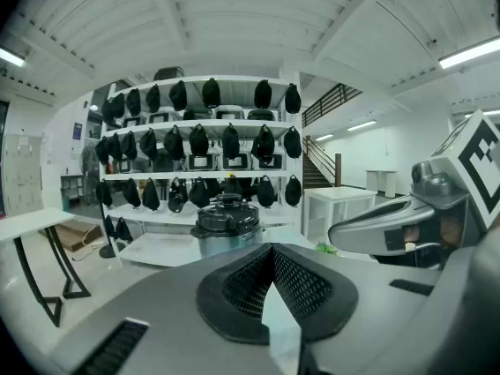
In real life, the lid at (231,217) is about 0.217m long.
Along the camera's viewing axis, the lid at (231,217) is 0.416m out.
